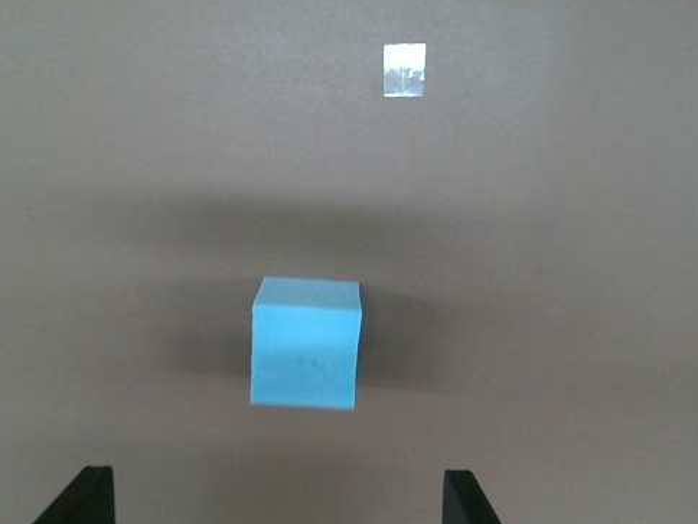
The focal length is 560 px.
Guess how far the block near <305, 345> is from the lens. About 30.0 centimetres
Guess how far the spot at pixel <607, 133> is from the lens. About 33.7 centimetres
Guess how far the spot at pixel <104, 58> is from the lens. About 31.5 centimetres
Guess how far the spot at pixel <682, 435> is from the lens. About 39.1 centimetres
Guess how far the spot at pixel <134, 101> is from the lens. About 32.2 centimetres
